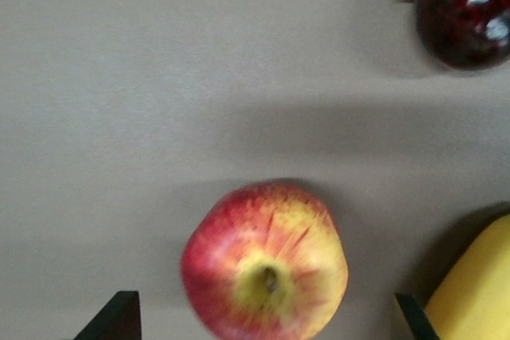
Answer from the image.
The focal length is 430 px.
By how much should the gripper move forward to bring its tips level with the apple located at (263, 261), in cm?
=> roughly 1.4 cm
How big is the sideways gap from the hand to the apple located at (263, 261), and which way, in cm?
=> left by 0.2 cm
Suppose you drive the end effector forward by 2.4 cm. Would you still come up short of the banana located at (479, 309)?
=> yes
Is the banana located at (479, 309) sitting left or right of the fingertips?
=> right
